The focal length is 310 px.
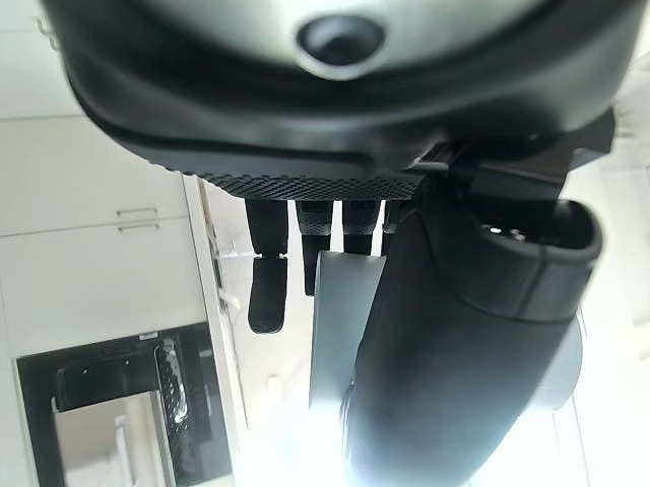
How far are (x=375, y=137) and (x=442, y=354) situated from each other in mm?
47

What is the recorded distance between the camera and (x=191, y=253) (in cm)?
115.9

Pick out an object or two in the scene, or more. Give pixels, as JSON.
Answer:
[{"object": "mug", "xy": [340, 334]}]

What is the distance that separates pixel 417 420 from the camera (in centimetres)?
7.7

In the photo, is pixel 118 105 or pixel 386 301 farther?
pixel 386 301

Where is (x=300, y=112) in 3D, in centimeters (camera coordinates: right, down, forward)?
(-0.7, -2.4, 5.1)

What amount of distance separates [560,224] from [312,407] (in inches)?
4.60

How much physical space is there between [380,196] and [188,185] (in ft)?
3.991

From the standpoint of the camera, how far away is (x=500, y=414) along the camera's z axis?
0.072 m

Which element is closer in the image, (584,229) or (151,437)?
(584,229)

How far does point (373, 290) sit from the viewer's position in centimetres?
14.6

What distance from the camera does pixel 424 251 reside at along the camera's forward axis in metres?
0.065

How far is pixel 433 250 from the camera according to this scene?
0.063 metres

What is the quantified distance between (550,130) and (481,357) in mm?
46

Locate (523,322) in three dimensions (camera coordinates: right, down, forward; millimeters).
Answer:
(36, 13, 61)

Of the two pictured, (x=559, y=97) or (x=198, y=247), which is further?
(x=198, y=247)

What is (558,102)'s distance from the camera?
4.9 centimetres

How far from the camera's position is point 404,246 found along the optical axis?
0.230 ft
